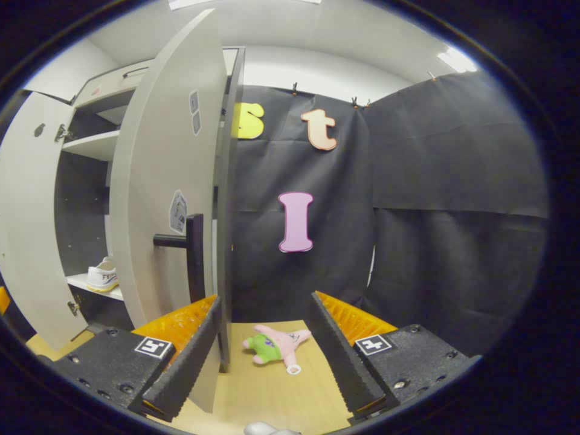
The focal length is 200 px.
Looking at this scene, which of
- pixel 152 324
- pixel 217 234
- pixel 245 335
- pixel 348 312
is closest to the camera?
pixel 152 324

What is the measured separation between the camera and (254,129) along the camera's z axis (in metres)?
0.865

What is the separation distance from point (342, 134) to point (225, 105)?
0.773m

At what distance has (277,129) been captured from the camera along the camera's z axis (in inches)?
34.88

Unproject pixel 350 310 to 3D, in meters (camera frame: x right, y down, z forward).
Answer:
(0.043, 0.069, 0.112)

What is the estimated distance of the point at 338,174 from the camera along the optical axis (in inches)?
36.71

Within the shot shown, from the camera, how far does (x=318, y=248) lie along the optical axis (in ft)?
3.102

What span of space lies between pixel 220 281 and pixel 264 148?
2.483 feet

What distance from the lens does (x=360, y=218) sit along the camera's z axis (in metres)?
0.951

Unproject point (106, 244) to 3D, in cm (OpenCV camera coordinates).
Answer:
(-69.2, 11.7, 47.8)

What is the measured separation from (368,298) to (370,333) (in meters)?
1.075

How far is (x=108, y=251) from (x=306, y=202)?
91.3 cm

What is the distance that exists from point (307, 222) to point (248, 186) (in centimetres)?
34.0

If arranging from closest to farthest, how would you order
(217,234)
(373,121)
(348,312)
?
1. (348,312)
2. (217,234)
3. (373,121)

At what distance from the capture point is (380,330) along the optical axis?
0.083 m

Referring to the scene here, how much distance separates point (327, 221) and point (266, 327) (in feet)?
2.019

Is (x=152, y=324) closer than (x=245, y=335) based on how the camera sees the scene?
Yes

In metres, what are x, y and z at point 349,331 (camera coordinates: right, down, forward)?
(0.037, 0.072, 0.088)

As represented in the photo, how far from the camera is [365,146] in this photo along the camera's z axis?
0.933 meters

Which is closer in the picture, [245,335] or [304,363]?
[304,363]

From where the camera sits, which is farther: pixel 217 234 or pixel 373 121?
pixel 373 121

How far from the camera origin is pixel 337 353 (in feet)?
0.251

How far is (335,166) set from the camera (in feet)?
3.030
